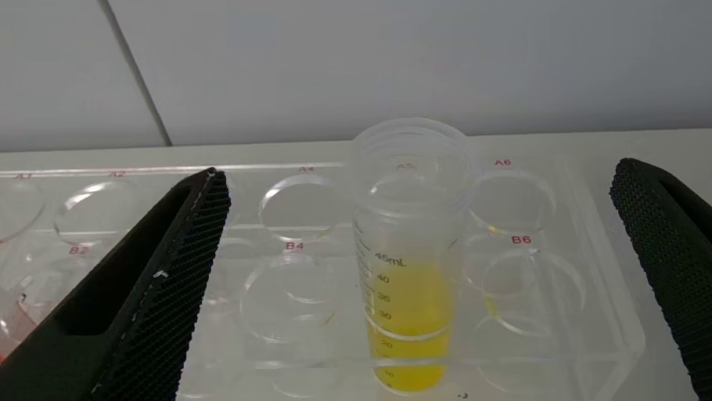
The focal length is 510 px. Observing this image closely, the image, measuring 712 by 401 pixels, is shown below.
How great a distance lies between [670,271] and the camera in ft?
0.316

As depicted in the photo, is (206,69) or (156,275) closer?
(156,275)

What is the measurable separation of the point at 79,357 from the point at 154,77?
252 mm

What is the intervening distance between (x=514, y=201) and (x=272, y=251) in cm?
11.7

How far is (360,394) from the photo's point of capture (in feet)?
0.646

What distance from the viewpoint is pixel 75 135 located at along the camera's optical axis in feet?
1.081

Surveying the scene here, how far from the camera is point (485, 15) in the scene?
263mm

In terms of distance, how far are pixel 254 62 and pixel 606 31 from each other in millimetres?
193

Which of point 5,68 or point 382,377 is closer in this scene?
point 382,377

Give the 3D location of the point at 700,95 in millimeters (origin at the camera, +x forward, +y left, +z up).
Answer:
(293, -206, 63)

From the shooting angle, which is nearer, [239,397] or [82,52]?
[239,397]

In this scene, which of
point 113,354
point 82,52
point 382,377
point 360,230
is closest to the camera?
point 113,354

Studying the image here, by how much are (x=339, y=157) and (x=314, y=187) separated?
0.341ft

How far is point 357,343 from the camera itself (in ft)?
0.673

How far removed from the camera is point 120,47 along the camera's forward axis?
0.932 ft

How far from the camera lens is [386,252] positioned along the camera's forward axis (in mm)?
119

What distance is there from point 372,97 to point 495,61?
73mm

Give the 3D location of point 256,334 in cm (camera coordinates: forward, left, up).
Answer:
(21.3, 4.1, -5.5)

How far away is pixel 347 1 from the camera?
26.1 centimetres

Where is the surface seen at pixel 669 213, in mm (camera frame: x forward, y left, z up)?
(97, -62, -3)

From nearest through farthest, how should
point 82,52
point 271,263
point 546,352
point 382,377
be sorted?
1. point 382,377
2. point 546,352
3. point 271,263
4. point 82,52

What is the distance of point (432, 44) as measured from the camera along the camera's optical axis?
276 millimetres

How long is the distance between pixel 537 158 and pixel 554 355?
0.128 m
